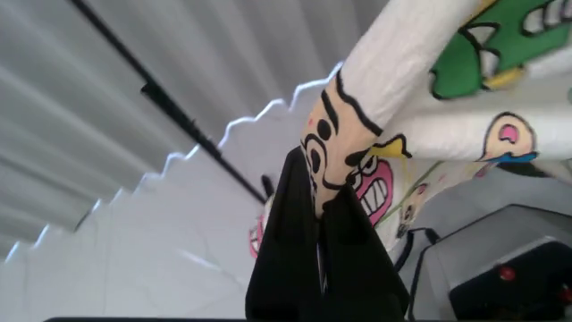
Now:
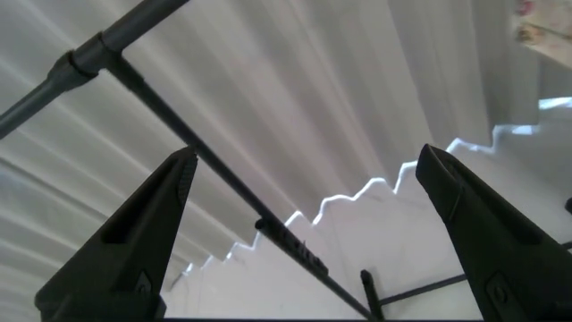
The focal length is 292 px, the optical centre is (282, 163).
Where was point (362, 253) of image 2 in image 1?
[263, 163]
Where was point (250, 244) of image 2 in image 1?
[160, 172]
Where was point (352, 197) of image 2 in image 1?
[254, 118]
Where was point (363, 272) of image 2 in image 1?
[263, 176]
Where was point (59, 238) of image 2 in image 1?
out of view
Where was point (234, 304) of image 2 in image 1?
[147, 227]
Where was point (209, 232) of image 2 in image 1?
[114, 162]
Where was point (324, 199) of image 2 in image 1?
[230, 123]
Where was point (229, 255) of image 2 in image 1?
[138, 186]
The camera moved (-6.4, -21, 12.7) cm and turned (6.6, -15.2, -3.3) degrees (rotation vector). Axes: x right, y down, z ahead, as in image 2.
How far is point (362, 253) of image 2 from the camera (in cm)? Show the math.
Match in image 1: (263, 163)
Lens distortion: small
Without the rotation = (263, 163) rotated by (-6.6, 15.2, 3.3) degrees = (341, 198)
Disparity in y = 198 − 253 = -55 px
Pixels from centre = 198 − 163 = 35 px
Depth = (focal length × move down − pixels from centre × move ahead) ÷ disparity = (292 × (-21) − 35 × 12.7) ÷ (-55) = (-6132 − 444.5) ÷ (-55) = -6576.5 ÷ (-55) = 119.6 cm
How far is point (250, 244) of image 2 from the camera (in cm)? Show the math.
Match in image 1: (160, 172)
Lens distortion: small
Without the rotation = (160, 172) rotated by (-6.6, 15.2, 3.3) degrees = (242, 200)
Disparity in y = 200 − 244 = -44 px
Pixels from centre = 200 − 163 = 37 px
Depth = (focal length × move down − pixels from centre × move ahead) ÷ disparity = (292 × (-21) − 37 × 12.7) ÷ (-44) = (-6132 − 469.9) ÷ (-44) = -6601.9 ÷ (-44) = 150.0 cm
